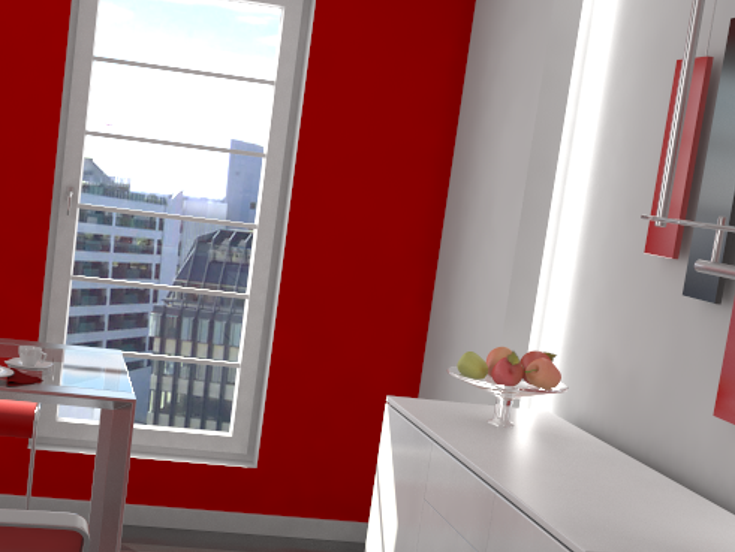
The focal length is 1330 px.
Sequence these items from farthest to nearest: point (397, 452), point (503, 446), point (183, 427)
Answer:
point (183, 427), point (397, 452), point (503, 446)

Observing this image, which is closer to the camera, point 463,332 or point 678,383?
point 678,383

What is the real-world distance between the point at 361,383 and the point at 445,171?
1.00 m

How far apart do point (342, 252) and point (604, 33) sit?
4.88ft

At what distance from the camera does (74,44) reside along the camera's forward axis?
5577 millimetres

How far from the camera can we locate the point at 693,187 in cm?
414

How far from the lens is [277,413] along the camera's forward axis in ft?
19.1

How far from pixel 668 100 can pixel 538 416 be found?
1145 mm

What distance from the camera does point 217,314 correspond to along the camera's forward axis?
583cm

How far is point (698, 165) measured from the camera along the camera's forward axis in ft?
13.6

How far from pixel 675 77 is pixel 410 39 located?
1.77 metres

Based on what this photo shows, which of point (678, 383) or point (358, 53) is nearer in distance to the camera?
point (678, 383)

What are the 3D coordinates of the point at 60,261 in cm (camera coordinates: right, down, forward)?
(-131, -7, 563)

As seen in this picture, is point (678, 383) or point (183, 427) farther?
point (183, 427)

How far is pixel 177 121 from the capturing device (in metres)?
5.70

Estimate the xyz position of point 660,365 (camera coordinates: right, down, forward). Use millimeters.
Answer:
(910, 283, 4194)

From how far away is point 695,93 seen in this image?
4.08 m

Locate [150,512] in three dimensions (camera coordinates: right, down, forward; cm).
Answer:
(-95, 103, 570)

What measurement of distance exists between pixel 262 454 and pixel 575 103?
201cm

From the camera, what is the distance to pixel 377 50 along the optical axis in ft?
18.8

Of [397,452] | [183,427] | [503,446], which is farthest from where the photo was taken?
[183,427]

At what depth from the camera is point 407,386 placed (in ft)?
19.5

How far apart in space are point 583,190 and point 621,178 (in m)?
0.33
